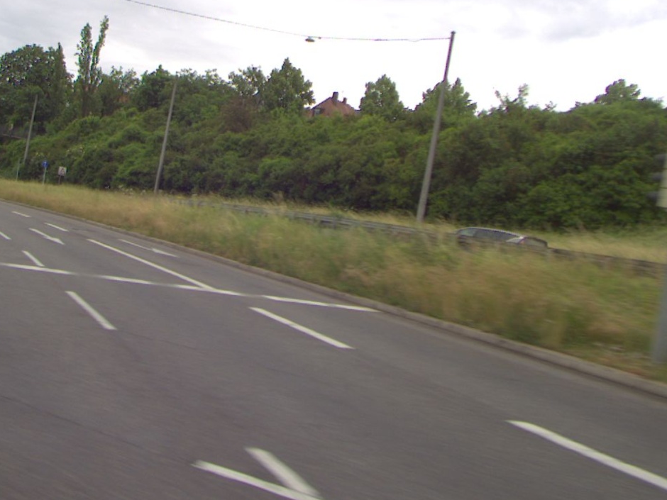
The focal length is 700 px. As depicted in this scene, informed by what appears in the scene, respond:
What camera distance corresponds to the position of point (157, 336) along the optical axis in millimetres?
8738

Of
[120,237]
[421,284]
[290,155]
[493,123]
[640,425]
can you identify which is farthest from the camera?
[290,155]

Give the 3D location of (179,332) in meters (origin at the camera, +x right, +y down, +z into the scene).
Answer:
(-2.02, 1.05, 9.03)

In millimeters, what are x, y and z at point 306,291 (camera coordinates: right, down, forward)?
(-697, 935, 16844)

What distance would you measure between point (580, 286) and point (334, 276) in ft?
19.3

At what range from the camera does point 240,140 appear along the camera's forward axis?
61.2 m

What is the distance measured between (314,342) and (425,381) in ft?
6.53

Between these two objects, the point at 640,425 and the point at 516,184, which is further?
the point at 516,184

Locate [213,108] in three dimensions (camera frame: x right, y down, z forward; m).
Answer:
(-13.40, -15.33, 76.98)

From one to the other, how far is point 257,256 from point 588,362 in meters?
11.5

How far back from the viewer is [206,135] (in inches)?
2629

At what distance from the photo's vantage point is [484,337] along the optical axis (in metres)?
12.4

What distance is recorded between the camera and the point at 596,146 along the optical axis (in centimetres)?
3660

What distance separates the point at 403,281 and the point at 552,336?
13.1 ft

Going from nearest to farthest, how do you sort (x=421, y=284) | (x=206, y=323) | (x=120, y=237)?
(x=206, y=323) → (x=421, y=284) → (x=120, y=237)

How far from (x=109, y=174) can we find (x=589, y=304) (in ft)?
207

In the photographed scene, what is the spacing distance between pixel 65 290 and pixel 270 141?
47.5 meters

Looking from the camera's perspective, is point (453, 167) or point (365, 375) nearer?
point (365, 375)

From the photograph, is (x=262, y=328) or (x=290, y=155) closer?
(x=262, y=328)

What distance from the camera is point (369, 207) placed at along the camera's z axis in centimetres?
4613

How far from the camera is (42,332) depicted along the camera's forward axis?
7754 millimetres

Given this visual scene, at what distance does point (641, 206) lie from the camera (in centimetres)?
3456

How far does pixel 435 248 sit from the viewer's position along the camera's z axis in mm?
16462
